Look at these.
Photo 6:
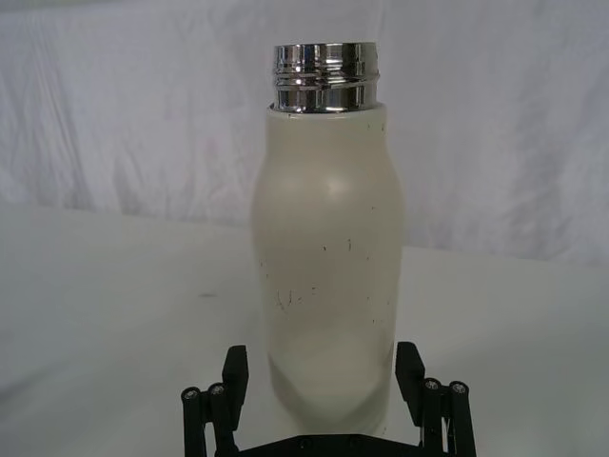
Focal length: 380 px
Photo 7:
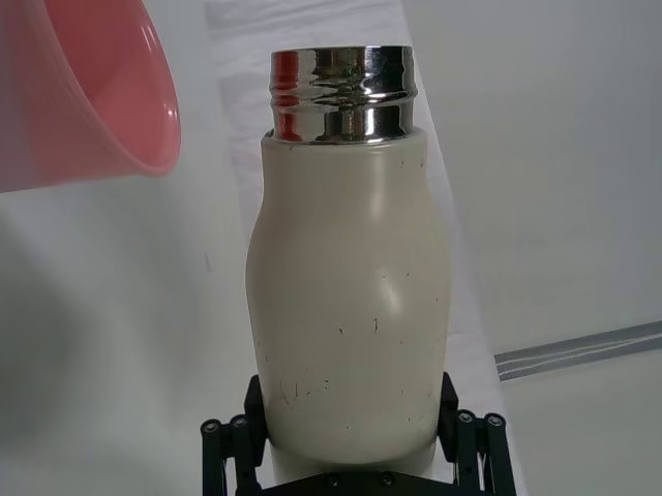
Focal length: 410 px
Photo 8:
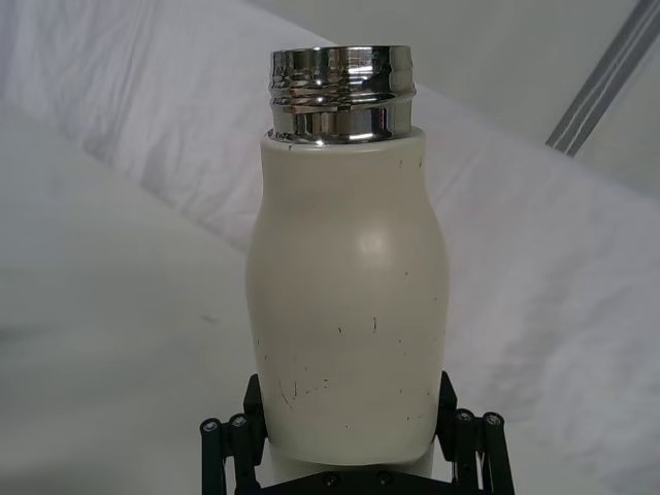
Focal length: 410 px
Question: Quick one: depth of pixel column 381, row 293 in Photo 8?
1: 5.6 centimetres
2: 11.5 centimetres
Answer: 2

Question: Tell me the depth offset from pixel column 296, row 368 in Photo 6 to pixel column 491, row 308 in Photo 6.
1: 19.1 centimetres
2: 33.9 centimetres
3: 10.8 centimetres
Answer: 1

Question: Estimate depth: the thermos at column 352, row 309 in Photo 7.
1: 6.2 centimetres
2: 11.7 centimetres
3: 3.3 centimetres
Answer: 2

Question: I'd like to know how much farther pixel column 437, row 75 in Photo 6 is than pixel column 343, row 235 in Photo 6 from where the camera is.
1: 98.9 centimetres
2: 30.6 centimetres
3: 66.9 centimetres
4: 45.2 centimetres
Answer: 2

